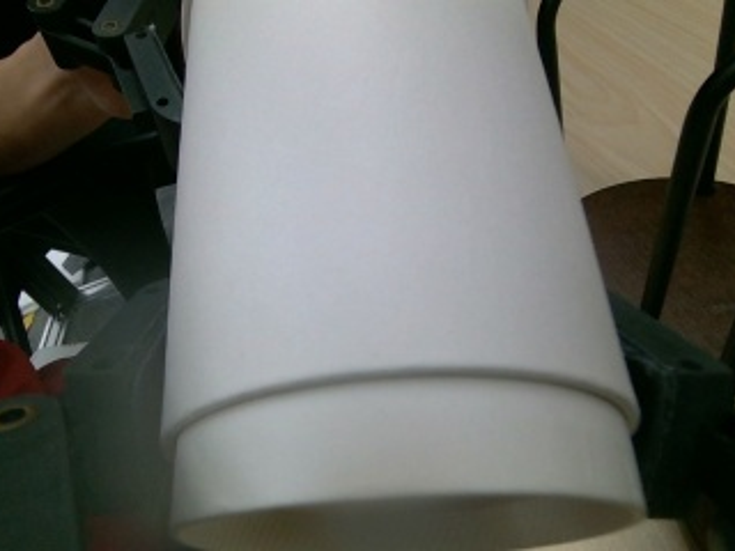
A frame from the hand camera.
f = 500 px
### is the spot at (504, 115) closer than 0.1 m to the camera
yes

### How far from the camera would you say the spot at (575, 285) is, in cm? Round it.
The depth is 7 cm.

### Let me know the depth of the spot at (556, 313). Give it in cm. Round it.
Maybe 6 cm.

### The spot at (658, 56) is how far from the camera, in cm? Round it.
The camera is 35 cm from the spot at (658, 56).

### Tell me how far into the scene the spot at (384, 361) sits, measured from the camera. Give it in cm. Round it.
Depth: 5 cm.

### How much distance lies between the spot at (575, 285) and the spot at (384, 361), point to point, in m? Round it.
Just about 0.03 m.

